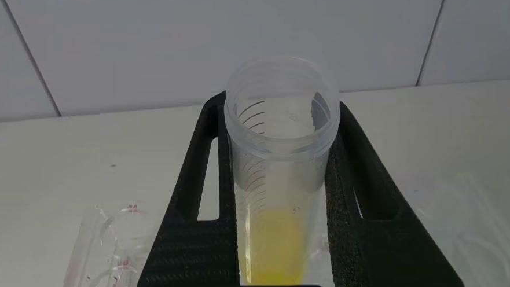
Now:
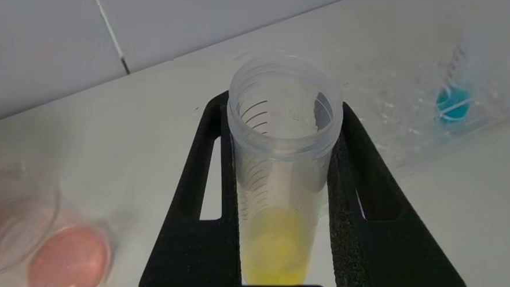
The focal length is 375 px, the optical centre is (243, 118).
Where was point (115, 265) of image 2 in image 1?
out of view
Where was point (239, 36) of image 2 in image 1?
[202, 107]
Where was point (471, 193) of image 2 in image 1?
out of view
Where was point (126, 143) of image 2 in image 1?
[0, 195]
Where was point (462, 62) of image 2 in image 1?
[477, 231]
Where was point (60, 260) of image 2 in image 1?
out of view
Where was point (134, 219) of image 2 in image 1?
out of view
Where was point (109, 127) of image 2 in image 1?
out of view
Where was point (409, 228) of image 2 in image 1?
on the gripper
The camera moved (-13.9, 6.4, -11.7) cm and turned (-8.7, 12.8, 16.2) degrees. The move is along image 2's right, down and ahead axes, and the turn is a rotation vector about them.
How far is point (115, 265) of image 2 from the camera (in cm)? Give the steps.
Same point in image 1: out of view, so can't triangulate
Estimated depth ≈ 32.6 cm
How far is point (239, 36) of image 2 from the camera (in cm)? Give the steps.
Same point in image 1: (202, 107)
Lens distortion: small
Corrected for the turn = (202, 107) rotated by (8.7, -12.8, -16.2) degrees = (103, 73)
Disparity in x = 103 − 239 = -136 px
Pixels from centre = 103 − 243 = -140 px
Depth = (focal length × move right − pixels from centre × move ahead) ÷ disparity = (375 × (-13.9) − (-140) × (-11.7)) ÷ (-136) = (-5212.5 − 1638) ÷ (-136) = -6850.5 ÷ (-136) = 50.4 cm
